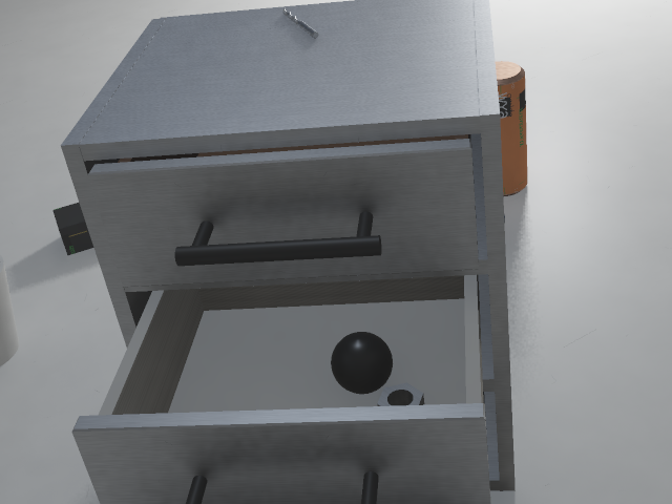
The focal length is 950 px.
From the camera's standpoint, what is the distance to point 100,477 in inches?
20.65

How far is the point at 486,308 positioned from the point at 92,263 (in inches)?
19.12

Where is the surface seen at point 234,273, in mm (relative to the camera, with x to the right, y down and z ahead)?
(-61, 13, 573)

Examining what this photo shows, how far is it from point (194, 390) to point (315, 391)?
0.083 m

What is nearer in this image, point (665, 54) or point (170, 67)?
point (170, 67)

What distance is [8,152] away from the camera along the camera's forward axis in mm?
1257

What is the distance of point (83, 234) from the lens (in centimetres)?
101.3

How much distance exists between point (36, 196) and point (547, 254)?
0.612 m

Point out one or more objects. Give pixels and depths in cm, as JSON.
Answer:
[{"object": "ball", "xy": [361, 362], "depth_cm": 59.1}]

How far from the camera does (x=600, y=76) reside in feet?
3.994

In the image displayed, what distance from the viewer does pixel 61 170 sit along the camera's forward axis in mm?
1192

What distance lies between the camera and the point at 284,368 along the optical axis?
648mm

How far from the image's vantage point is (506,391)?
2.030 ft

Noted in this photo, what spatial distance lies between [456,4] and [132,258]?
28.4cm

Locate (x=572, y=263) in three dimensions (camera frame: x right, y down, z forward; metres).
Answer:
(0.222, 0.010, 0.887)

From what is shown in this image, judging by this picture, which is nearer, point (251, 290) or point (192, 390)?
point (192, 390)

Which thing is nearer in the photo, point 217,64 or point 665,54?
point 217,64

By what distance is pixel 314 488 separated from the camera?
0.513m
